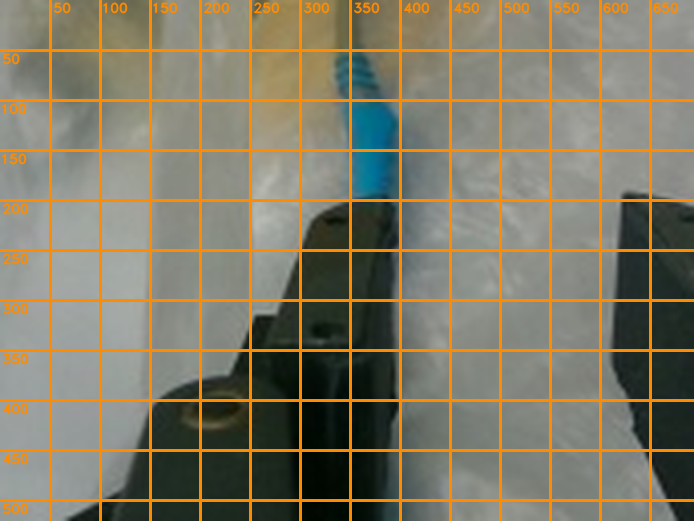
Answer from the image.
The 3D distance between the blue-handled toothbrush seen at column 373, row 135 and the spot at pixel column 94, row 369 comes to 7.1cm.
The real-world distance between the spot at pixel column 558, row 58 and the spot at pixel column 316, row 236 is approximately 10.7cm.
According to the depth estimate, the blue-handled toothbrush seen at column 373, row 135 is 18.2cm from the camera.
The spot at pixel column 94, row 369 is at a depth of 17.1cm.
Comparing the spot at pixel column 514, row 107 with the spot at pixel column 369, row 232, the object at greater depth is the spot at pixel column 514, row 107.
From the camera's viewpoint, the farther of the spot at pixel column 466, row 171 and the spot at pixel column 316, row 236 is the spot at pixel column 466, row 171.
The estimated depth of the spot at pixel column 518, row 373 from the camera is 16.3cm.
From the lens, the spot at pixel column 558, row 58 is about 18.4cm away.
